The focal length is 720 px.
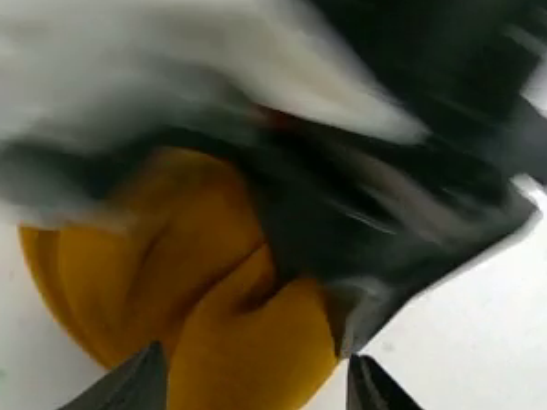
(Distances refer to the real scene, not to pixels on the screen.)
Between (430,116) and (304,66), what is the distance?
0.126 ft

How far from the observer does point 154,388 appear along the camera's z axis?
133mm

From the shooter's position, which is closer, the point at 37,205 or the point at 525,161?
the point at 37,205

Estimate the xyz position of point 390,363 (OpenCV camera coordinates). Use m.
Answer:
(0.046, 0.062, 0.275)

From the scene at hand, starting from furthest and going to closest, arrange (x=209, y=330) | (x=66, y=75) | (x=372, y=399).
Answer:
1. (x=209, y=330)
2. (x=372, y=399)
3. (x=66, y=75)

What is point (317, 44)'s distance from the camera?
0.112 meters

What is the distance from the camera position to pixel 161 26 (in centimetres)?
9.4

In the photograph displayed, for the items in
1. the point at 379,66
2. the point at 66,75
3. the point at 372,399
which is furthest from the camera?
the point at 379,66

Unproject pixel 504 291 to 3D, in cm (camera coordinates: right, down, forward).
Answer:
(10.0, 3.8, 30.7)

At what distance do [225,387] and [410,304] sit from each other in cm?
10.4

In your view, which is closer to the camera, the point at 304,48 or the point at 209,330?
the point at 304,48

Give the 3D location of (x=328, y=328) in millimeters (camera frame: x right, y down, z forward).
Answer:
(17, 39, 224)

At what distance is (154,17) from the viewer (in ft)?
0.303

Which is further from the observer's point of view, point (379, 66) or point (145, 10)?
point (379, 66)

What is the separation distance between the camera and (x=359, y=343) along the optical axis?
229 mm

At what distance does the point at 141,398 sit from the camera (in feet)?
0.398

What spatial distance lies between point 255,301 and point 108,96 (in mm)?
144

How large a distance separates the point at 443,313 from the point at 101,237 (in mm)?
144

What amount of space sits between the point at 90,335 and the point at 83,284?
1.6 centimetres

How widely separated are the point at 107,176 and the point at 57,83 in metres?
0.018

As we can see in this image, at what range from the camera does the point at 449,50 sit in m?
0.142

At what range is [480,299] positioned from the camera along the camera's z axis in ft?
0.987

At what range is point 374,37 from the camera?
14.4cm
